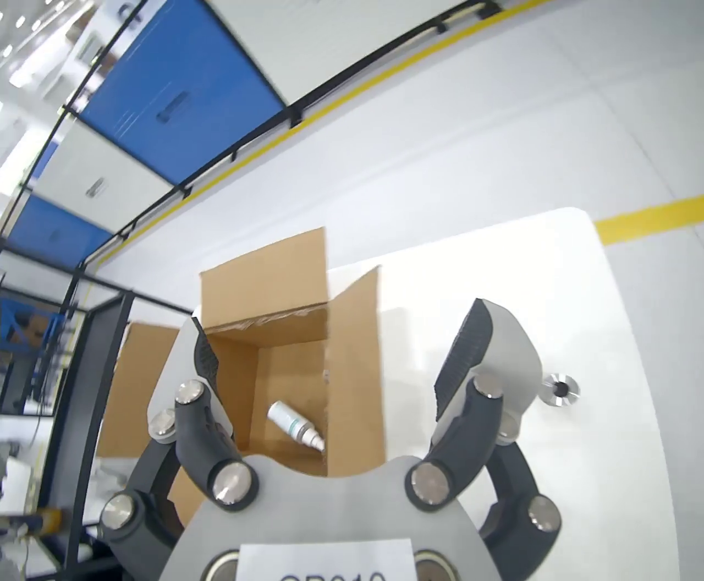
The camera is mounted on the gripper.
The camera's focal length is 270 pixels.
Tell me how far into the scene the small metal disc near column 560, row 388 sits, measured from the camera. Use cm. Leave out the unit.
30.1
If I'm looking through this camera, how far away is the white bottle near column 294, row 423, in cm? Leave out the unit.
47.3
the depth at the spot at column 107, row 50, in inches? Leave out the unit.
61.3
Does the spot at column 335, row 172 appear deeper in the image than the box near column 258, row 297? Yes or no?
yes
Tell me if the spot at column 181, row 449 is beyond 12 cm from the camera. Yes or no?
no
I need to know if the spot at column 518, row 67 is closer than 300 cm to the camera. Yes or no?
yes
